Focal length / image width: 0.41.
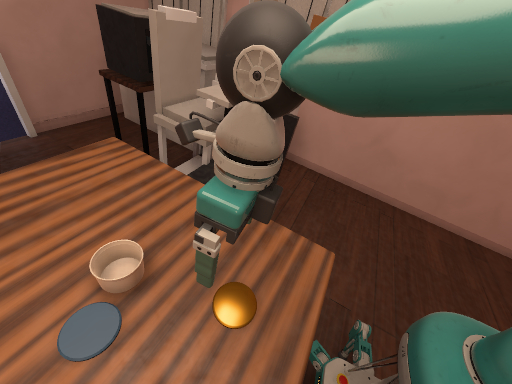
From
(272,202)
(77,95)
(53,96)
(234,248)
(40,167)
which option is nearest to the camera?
(272,202)

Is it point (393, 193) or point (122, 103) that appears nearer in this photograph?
point (393, 193)

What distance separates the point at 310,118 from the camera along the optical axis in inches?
91.10

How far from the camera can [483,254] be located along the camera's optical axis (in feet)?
6.803

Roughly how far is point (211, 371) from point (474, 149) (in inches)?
97.58

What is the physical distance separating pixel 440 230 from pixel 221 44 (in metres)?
2.839

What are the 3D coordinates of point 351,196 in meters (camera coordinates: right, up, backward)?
(1.016, -0.048, -2.345)

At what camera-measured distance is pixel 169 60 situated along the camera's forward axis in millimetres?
1239

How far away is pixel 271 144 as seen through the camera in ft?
0.578

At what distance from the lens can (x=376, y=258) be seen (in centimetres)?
174.8

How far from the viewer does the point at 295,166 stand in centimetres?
257.5

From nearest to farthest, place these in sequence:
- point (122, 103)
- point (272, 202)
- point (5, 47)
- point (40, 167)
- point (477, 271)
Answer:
1. point (272, 202)
2. point (40, 167)
3. point (5, 47)
4. point (477, 271)
5. point (122, 103)

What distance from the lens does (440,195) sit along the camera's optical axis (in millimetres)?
2120

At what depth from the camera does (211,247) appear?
211mm

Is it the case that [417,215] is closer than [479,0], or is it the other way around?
[479,0]

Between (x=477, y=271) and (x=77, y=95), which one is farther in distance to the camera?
(x=77, y=95)

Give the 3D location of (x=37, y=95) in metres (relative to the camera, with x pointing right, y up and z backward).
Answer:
(-1.916, 0.846, -1.932)

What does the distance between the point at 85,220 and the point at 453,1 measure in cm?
73.4

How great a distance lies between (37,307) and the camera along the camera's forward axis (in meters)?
0.414

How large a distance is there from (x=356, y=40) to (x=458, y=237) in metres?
2.901

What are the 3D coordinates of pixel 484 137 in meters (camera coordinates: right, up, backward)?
(1.836, 0.438, -1.771)

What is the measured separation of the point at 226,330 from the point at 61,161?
0.740 metres

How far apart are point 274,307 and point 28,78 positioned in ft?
8.661
